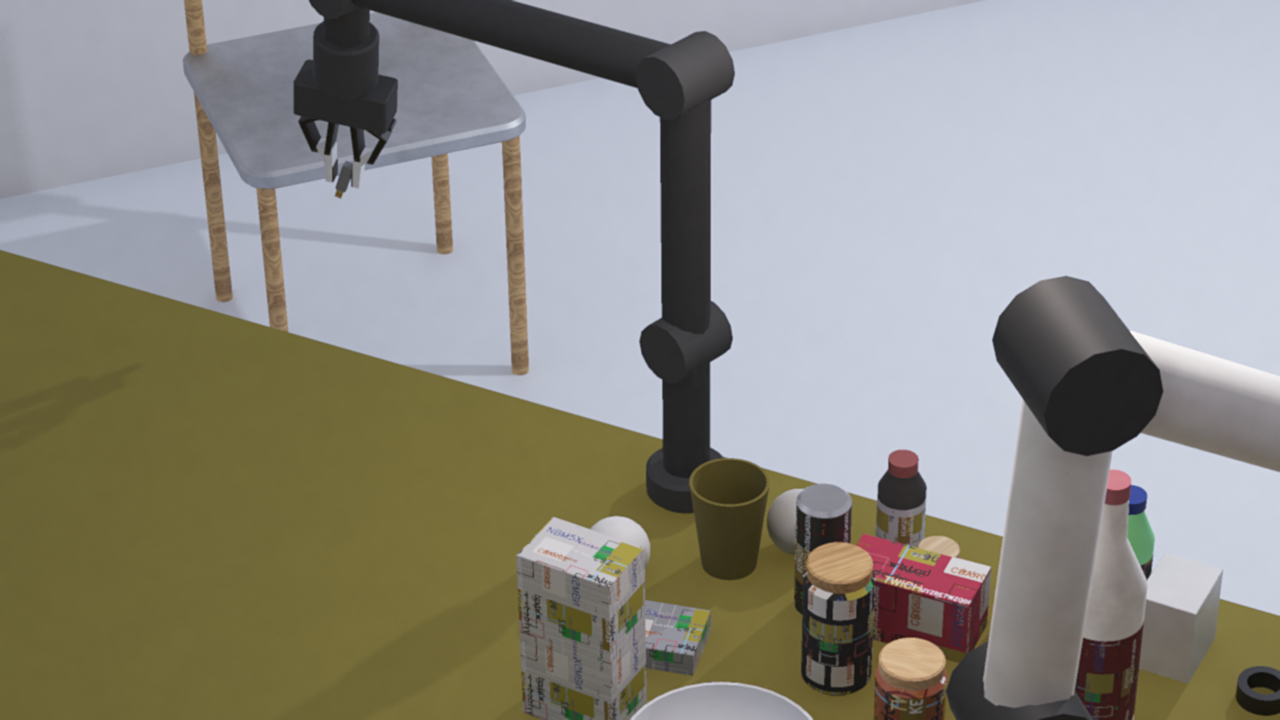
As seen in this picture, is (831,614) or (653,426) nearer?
(831,614)

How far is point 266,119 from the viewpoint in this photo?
4.63 metres

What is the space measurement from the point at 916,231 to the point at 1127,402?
2.84m

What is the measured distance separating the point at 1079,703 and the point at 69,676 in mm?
985

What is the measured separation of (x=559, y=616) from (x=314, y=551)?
39.5cm

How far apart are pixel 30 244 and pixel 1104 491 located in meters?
3.09

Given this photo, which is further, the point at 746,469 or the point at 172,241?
the point at 172,241

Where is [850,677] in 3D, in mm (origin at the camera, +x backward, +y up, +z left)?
(-2900, -298, -197)

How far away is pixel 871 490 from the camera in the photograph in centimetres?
461.7

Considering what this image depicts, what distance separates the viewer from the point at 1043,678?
8.337 feet

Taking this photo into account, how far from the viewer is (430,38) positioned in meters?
4.83

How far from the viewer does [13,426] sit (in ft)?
10.80

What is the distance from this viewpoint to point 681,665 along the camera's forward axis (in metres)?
2.94

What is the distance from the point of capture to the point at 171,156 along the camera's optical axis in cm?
540.7

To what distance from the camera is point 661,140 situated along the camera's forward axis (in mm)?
2937

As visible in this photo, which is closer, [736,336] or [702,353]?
[702,353]

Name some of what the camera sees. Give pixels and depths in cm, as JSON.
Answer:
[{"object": "plug", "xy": [343, 179], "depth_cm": 338.6}]

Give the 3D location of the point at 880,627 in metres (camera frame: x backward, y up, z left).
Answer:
(-2.972, -0.257, -0.231)
